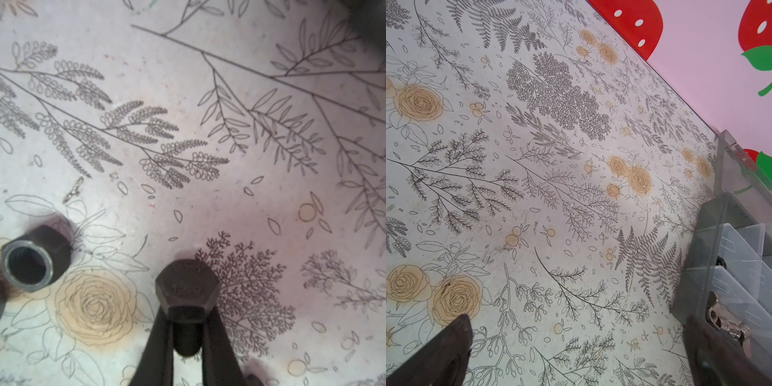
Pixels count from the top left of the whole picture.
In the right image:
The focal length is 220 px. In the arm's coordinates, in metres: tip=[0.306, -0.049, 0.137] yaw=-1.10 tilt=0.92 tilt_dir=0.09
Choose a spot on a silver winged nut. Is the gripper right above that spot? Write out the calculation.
Silver winged nut: pixel (727, 322)
Spot straight below the gripper: (514, 308)
Gap right in the image ~ 0.283 m
Gap up in the image ~ -0.024 m
Image right, in the arm's axes = (cos(yaw), sin(yaw)) = (cos(-1.10), sin(-1.10)) = (0.454, -0.891)
Image up, in the arm's axes = (-sin(yaw), cos(yaw)) = (0.891, 0.454)
Move = gap right * image right + gap up * image up = 0.283 * (0.454, -0.891) + (-0.024) * (0.891, 0.454) = (0.107, -0.263) m
Goal = tip + move = (0.306, -0.049) + (0.107, -0.263) = (0.413, -0.312) m
Length of the move = sqrt(0.107**2 + (-0.263)**2) = 0.284 m
Lined up (within 0.02 m)? 0.284 >= 0.02, so no
